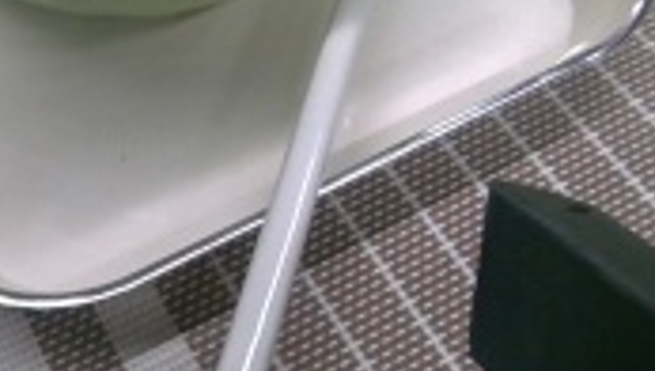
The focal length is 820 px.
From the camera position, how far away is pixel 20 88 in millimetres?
157

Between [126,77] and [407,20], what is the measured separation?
5.9 cm

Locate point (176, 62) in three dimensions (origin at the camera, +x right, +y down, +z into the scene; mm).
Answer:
(-31, -25, 165)

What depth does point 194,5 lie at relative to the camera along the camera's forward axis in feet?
0.502

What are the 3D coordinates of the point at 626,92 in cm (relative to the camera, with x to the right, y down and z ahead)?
(5.7, -1.8, 18.0)

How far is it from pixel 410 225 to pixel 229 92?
0.142ft

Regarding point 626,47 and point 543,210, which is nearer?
point 543,210

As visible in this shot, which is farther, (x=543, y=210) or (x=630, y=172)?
(x=630, y=172)

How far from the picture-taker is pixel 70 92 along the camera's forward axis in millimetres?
158

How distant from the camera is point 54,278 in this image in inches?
5.47

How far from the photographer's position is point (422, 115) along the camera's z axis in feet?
0.548

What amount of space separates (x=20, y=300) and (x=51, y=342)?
1.9 cm

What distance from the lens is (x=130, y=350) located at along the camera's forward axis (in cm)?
13.7

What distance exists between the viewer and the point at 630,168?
0.559 ft

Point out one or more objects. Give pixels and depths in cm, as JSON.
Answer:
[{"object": "white square plate", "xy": [497, 24], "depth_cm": 18.1}, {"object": "white chopstick", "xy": [274, 289], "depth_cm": 12.2}]

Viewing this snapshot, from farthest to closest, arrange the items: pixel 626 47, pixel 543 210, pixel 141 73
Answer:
pixel 626 47, pixel 141 73, pixel 543 210

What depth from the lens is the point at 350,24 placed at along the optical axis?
0.499 ft
